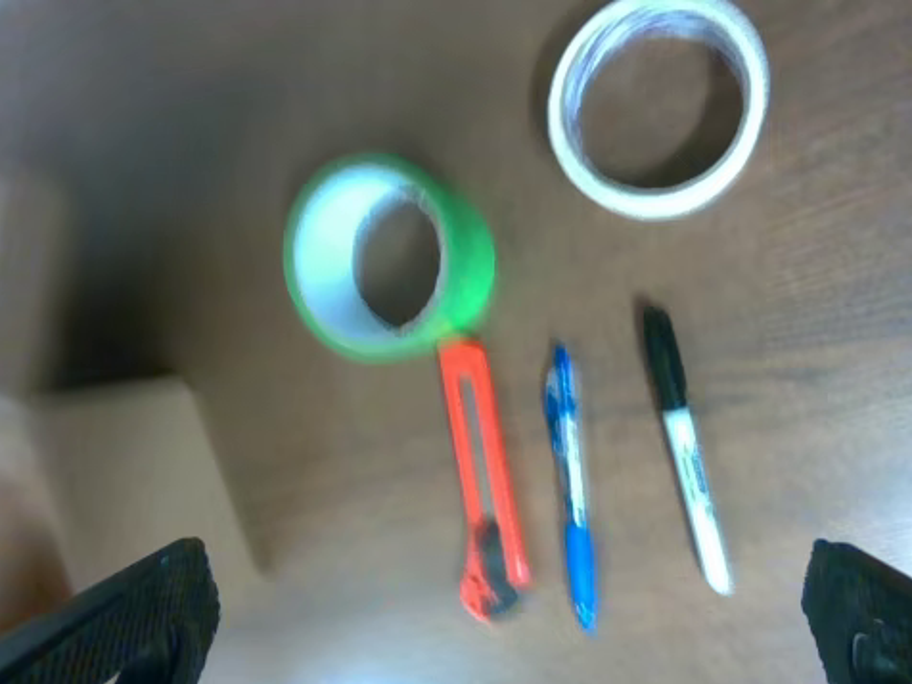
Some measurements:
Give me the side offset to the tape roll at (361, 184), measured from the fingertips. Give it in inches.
2.9 inches to the left

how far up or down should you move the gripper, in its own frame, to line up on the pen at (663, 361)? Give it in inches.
2.2 inches down

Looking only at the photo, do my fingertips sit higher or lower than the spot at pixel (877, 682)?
higher

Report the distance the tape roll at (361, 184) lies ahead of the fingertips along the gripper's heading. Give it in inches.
approximately 8.8 inches

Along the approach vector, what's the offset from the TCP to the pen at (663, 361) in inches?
approximately 7.4 inches

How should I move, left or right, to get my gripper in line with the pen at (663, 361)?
right

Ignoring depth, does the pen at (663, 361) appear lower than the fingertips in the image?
no

